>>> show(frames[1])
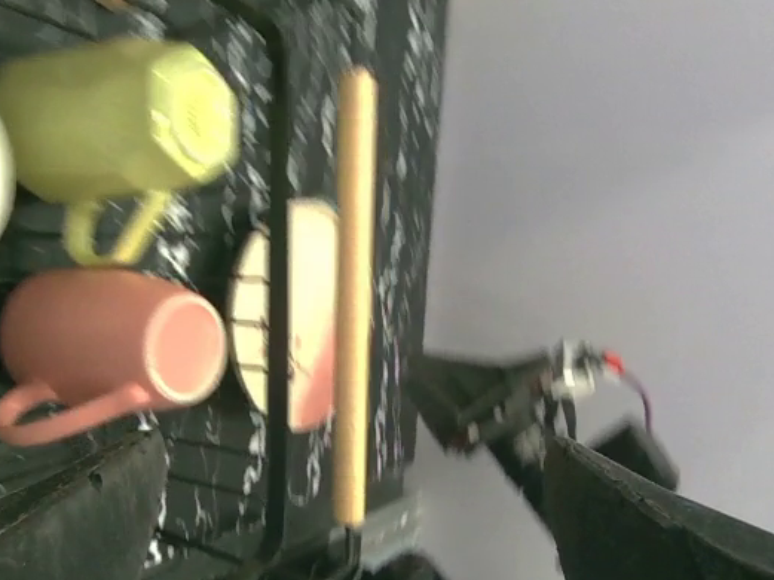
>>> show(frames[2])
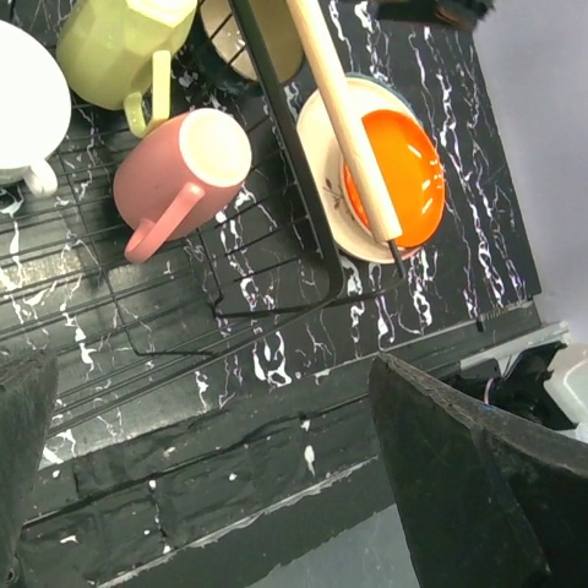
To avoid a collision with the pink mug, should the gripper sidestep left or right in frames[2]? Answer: right
